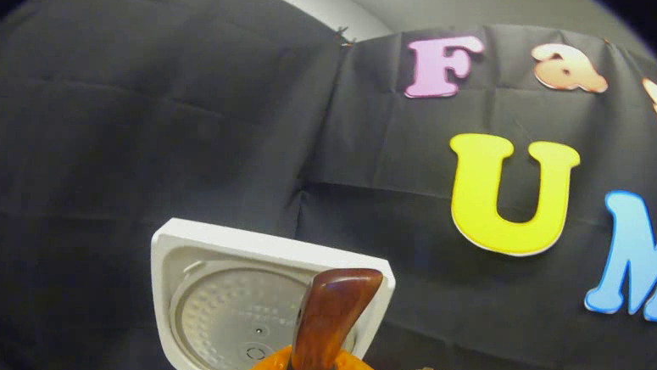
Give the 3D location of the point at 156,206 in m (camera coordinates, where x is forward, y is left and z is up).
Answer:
(0.750, 0.550, -0.058)

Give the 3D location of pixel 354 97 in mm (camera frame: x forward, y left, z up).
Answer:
(914, -95, 353)

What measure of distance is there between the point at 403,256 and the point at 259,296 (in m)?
0.491

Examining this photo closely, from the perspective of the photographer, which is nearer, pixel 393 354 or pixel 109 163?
pixel 393 354

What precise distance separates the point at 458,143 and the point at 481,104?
0.162 metres

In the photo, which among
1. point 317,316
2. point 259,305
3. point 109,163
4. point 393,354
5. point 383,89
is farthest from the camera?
point 383,89

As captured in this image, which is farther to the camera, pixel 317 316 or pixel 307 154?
pixel 307 154

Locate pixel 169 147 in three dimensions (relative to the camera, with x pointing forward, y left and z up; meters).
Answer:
(0.779, 0.512, 0.162)

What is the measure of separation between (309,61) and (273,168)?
0.593 m

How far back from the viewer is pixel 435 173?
666mm

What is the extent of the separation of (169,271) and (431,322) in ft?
1.893

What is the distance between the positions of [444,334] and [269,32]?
135.8cm

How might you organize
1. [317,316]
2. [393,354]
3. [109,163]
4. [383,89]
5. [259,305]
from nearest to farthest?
1. [317,316]
2. [259,305]
3. [393,354]
4. [109,163]
5. [383,89]

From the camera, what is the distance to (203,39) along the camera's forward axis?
81.0 centimetres

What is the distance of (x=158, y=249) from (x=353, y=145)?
71.1 cm

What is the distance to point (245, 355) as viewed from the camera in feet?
0.775

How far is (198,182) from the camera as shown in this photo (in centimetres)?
85.5

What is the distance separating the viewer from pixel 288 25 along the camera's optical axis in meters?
1.073

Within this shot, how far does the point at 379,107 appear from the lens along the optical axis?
2.744 ft

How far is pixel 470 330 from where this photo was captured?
0.470 metres

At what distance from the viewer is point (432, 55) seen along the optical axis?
2.541 feet

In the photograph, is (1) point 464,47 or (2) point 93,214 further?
(1) point 464,47

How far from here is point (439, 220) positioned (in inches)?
24.48
